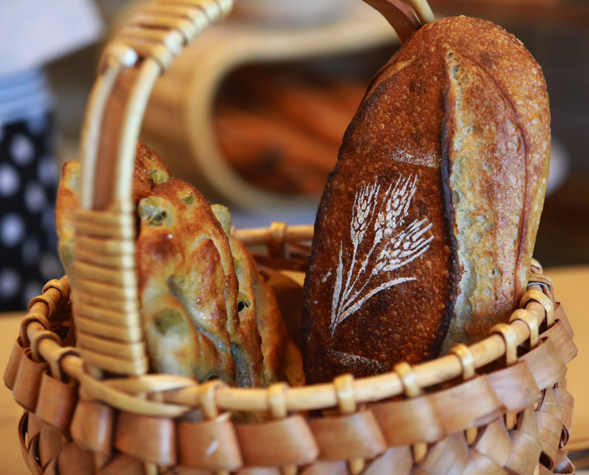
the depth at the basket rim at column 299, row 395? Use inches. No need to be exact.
About 18 inches.

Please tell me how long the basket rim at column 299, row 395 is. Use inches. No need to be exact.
About 11 inches.

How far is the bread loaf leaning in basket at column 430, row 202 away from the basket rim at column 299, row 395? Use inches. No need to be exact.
About 7 inches.

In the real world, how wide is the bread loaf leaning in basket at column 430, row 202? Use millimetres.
About 137 millimetres.

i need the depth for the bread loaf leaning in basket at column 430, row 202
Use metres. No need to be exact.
About 0.58 metres.

